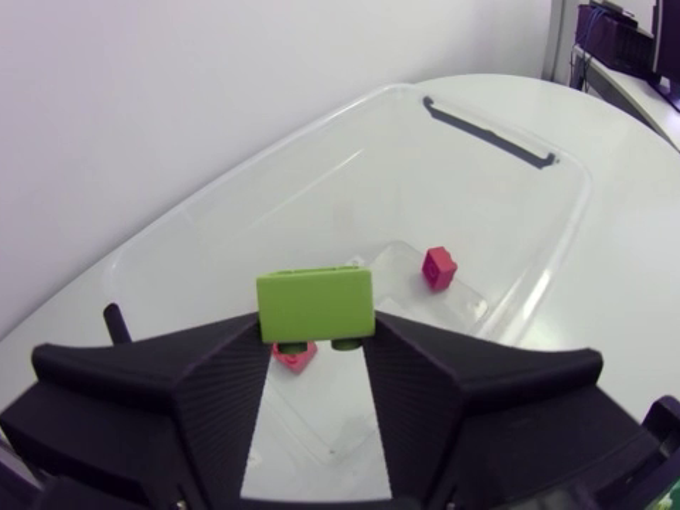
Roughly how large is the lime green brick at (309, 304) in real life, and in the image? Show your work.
Physical size ≈ 3.1 cm
Opposite edges: (259, 308), (371, 300)
Size in the image = √((371 − 259)² + (308 − 300)²) = 112 px
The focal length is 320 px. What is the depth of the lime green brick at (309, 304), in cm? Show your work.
Distance from the camera = focal length × physical size / size in the image = 320 × 3.1 / 112 = 8.9 cm
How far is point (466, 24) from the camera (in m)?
0.632
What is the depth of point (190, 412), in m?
0.042
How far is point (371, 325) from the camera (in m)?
0.087
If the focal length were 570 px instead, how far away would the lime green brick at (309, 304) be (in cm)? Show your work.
Distance from the camera = focal length × physical size / size in the image = 570 × 3.1 / 112 = 15.8 cm
